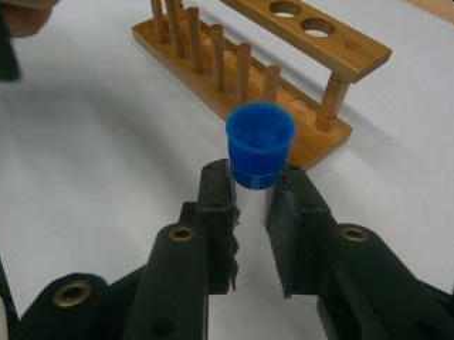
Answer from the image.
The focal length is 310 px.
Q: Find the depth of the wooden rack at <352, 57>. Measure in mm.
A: 184 mm or so.
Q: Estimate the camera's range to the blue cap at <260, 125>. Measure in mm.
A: The depth is 69 mm.
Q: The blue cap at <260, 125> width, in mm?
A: Looks like 13 mm.
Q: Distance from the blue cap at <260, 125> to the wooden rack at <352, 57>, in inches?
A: Around 5.8 in, point to point.
